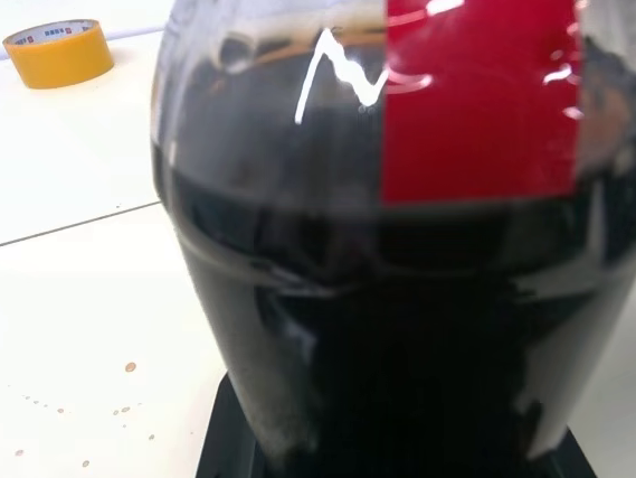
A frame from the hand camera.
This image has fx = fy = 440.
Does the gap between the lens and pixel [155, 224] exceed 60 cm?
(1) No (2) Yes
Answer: (1)
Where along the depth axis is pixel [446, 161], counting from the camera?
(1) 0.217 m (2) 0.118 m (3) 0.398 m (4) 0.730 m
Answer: (2)
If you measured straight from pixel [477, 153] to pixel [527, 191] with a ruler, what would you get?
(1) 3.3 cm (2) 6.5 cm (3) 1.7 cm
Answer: (3)
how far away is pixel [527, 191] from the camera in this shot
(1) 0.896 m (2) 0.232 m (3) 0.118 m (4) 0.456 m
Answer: (3)
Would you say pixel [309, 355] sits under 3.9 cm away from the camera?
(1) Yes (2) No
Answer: (2)
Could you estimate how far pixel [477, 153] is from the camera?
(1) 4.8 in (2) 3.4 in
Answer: (1)
